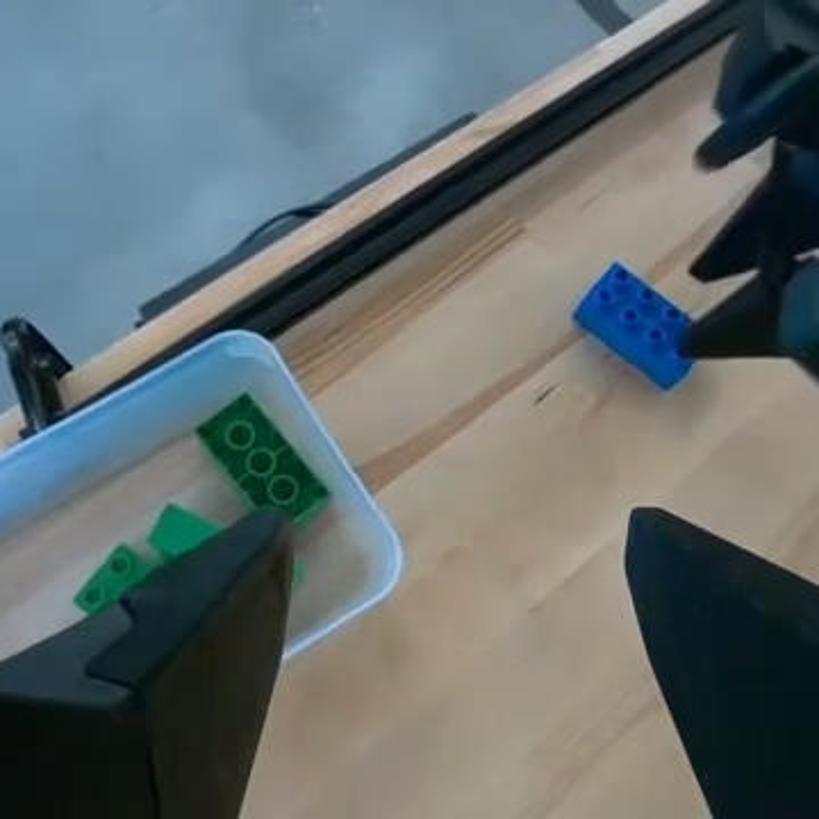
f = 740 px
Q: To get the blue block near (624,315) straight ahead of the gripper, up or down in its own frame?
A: down
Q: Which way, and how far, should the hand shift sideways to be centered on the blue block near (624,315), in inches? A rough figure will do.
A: 4 in to the right
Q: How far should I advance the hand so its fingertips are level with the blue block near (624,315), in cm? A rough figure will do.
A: 28 cm
